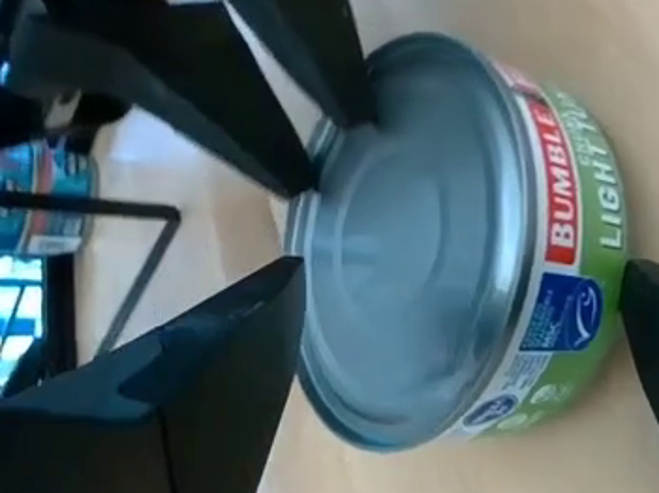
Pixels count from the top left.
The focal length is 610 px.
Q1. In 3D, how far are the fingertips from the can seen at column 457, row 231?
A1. Approximately 12 millimetres.

